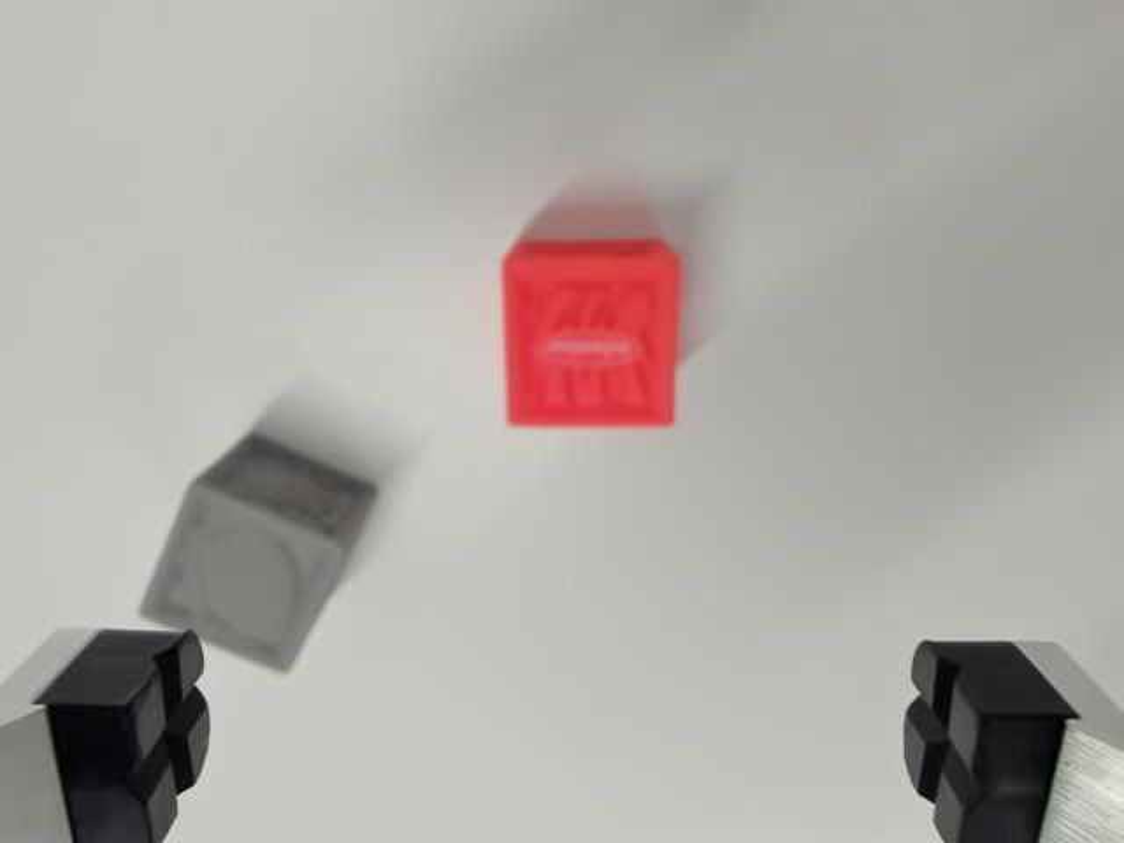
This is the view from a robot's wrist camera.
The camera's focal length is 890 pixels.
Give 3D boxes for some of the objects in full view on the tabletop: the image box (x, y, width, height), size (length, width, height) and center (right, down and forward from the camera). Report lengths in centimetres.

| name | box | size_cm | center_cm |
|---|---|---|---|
| red cube | [504, 241, 176, 186] | [5.3, 5.2, 5.3] | [1.0, -3.3, 29.8] |
| gray cube | [142, 436, 234, 233] | [5.5, 5.5, 5.3] | [-10.5, 4.4, 32.6] |

